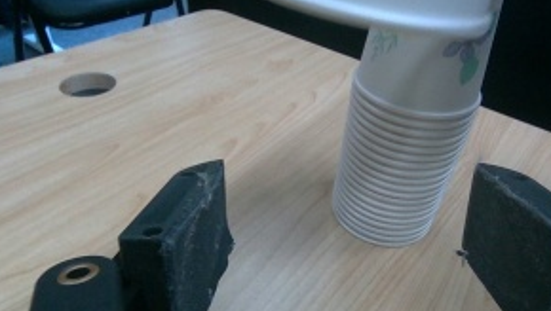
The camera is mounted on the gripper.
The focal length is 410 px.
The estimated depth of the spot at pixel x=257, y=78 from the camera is 44.4 centimeters.
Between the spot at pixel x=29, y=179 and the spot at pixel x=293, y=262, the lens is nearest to the spot at pixel x=293, y=262.
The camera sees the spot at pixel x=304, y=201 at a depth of 29.5 centimeters.
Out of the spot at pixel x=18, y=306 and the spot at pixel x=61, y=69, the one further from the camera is the spot at pixel x=61, y=69.
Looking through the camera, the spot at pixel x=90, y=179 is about 30.5 centimeters away.
